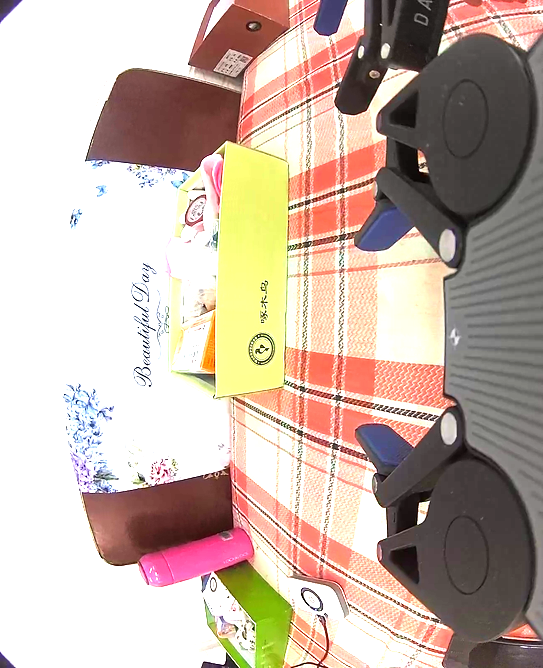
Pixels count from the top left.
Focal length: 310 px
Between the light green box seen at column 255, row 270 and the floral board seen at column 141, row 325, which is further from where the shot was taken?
The floral board
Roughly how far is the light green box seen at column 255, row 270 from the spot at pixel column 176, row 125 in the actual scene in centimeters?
32.2cm
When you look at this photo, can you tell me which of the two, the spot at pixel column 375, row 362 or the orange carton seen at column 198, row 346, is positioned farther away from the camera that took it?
The orange carton seen at column 198, row 346
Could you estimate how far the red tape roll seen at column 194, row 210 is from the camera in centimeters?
36.8cm
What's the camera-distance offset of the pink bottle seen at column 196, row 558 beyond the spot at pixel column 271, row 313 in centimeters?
5.4cm
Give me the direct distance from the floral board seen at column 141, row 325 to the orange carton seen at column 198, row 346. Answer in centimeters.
12.6cm
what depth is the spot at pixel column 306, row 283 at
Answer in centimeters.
32.5cm
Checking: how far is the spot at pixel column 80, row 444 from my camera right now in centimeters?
34.9cm
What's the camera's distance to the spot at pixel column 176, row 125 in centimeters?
39.9cm
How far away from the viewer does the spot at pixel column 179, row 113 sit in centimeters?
39.7cm
